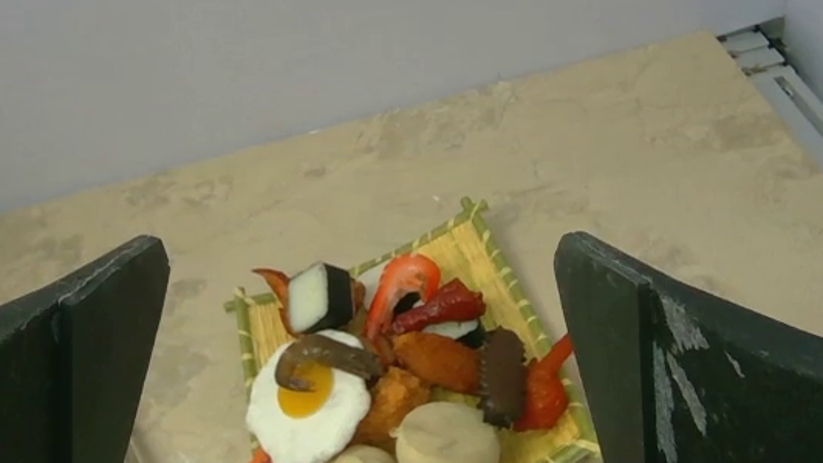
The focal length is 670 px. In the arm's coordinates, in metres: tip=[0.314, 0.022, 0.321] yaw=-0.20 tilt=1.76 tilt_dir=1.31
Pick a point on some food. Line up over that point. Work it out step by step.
Food: pixel (446, 449)
Going straight down, the gripper lands: below the image
Gap right in the image ~ -0.037 m
Gap up in the image ~ 0.099 m
Image right, in the arm's axes = (cos(yaw), sin(yaw)) = (cos(-0.20), sin(-0.20)) = (0.980, -0.199)
Image up, in the arm's axes = (-sin(yaw), cos(yaw)) = (0.199, 0.980)
Move = gap right * image right + gap up * image up = -0.037 * (0.980, -0.199) + 0.099 * (0.199, 0.980) = (-0.017, 0.104) m
Goal = tip + move = (0.314, 0.022) + (-0.017, 0.104) = (0.297, 0.126) m
Length of the move = sqrt((-0.017)**2 + 0.104**2) = 0.105 m
Lined up already (within 0.02 m)? 0.105 >= 0.02, so no
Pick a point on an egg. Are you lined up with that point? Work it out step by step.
Egg: pixel (300, 420)
Going straight down, the gripper lands: below the image
Gap right in the image ~ -0.126 m
Gap up in the image ~ 0.133 m
Image right, in the arm's axes = (cos(yaw), sin(yaw)) = (cos(-0.20), sin(-0.20)) = (0.980, -0.199)
Image up, in the arm's axes = (-sin(yaw), cos(yaw)) = (0.199, 0.980)
Move = gap right * image right + gap up * image up = -0.126 * (0.980, -0.199) + 0.133 * (0.199, 0.980) = (-0.097, 0.155) m
Goal = tip + move = (0.314, 0.022) + (-0.097, 0.155) = (0.217, 0.177) m
Length of the move = sqrt((-0.097)**2 + 0.155**2) = 0.183 m
Lined up (within 0.02 m)? 0.183 >= 0.02, so no
